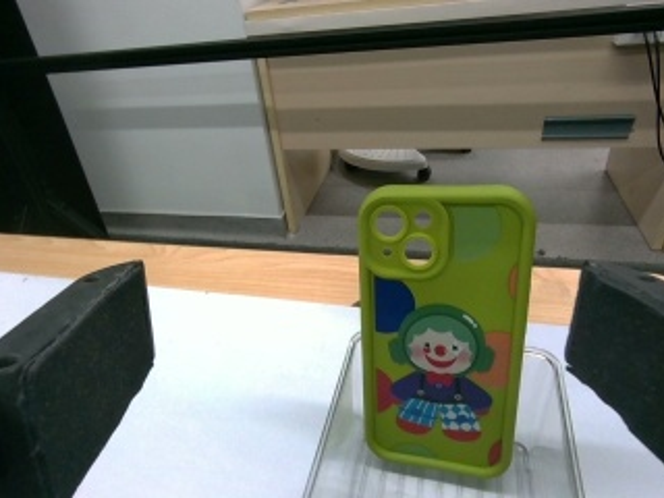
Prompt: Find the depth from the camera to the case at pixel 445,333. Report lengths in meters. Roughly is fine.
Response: Its depth is about 0.22 meters.

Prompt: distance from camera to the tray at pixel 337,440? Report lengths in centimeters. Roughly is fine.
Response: Depth: 27 centimeters.

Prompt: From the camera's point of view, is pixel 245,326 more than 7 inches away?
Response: Yes

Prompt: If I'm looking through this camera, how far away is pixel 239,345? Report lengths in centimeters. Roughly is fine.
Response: Depth: 34 centimeters.

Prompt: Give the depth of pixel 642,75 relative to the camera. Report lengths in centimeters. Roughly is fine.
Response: About 112 centimeters.

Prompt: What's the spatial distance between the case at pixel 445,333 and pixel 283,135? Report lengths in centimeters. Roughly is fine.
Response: It's about 133 centimeters.

